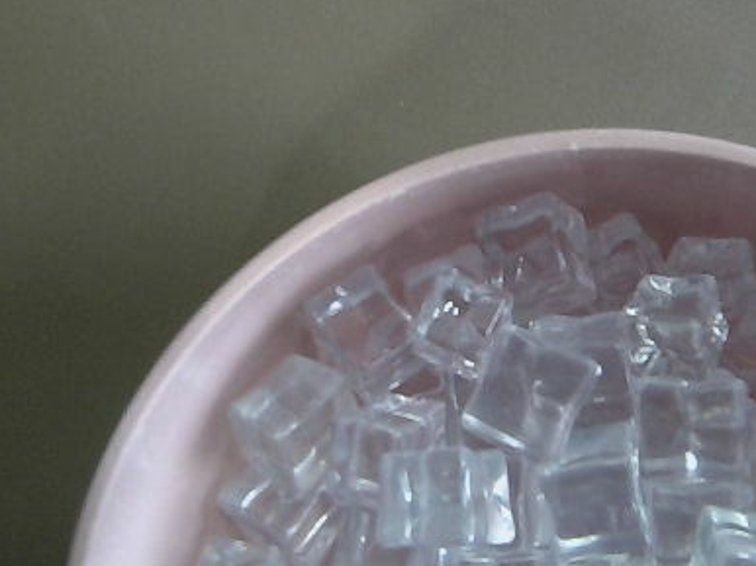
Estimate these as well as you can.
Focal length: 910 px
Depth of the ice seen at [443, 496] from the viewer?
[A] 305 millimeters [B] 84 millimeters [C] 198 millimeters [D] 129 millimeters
C
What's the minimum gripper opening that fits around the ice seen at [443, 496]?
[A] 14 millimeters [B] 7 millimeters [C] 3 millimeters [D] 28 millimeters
D
